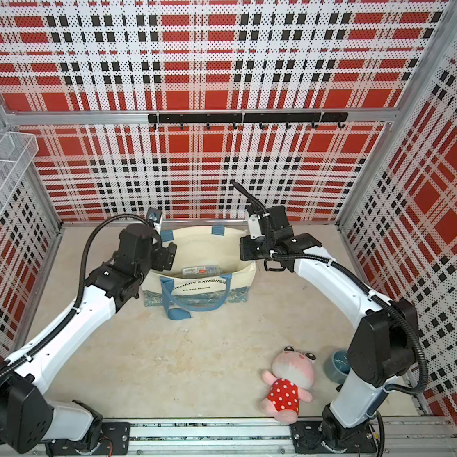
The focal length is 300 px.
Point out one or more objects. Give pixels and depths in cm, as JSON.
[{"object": "pink plush toy red dress", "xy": [291, 377], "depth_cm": 78.6}]
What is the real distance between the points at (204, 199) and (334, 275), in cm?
74.9
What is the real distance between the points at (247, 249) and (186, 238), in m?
0.202
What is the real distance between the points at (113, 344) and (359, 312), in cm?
68.3
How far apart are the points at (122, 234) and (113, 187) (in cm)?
63.9
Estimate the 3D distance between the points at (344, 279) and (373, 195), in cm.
70.1
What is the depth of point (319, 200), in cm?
120.3
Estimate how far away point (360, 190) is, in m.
1.104
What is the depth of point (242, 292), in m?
0.979
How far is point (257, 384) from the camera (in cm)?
84.0
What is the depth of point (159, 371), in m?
0.863
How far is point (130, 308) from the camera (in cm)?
99.0
